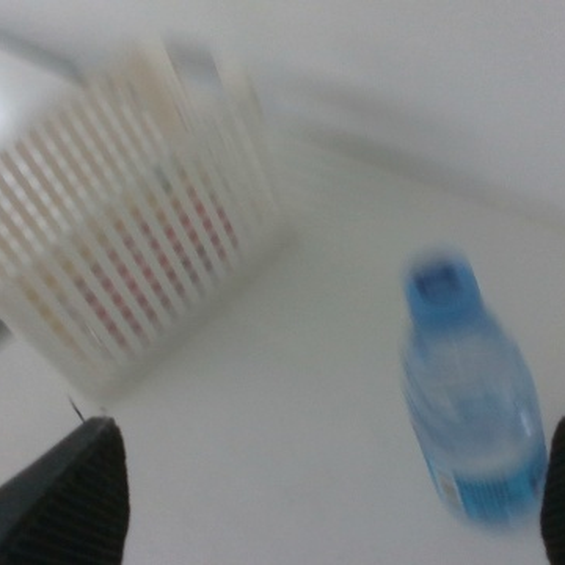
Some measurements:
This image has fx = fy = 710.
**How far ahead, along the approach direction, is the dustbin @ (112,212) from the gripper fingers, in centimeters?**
38.1 centimeters ahead.

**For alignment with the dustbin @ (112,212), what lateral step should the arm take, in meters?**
Best guess: 0.138 meters left.

